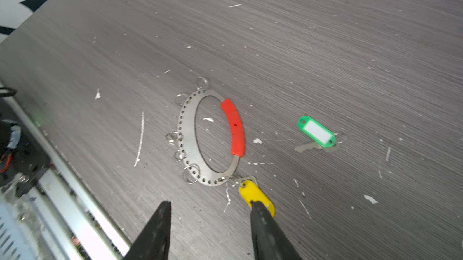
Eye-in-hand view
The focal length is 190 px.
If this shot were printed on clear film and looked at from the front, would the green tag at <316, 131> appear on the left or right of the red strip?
right
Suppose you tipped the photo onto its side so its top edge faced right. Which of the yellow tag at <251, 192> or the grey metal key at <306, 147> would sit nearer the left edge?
the yellow tag
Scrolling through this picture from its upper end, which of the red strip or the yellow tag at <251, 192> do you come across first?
the red strip
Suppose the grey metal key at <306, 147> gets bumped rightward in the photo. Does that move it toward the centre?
no
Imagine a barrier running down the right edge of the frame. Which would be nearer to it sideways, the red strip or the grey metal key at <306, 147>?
the grey metal key
